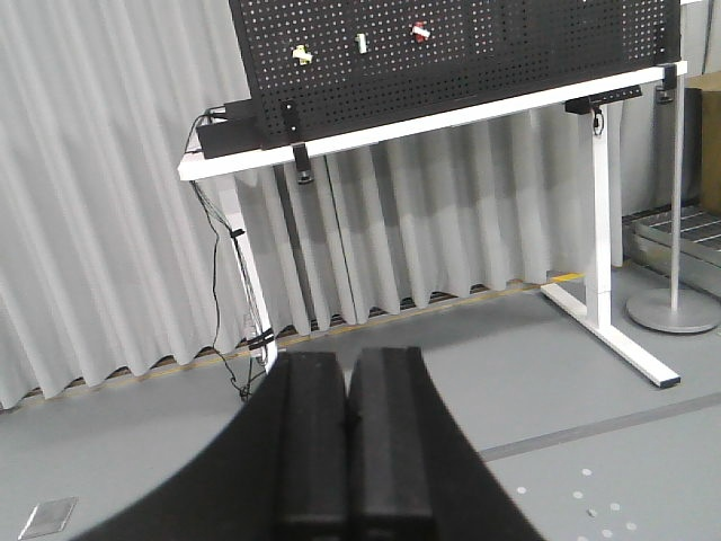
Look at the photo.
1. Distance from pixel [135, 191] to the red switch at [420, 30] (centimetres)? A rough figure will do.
~114 centimetres.
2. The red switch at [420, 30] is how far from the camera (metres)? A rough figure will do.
~1.15 metres.
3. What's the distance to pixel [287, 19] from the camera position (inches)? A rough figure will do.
~43 inches.
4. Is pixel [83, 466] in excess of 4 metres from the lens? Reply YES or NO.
NO.
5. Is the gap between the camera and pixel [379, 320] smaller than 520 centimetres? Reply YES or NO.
YES.
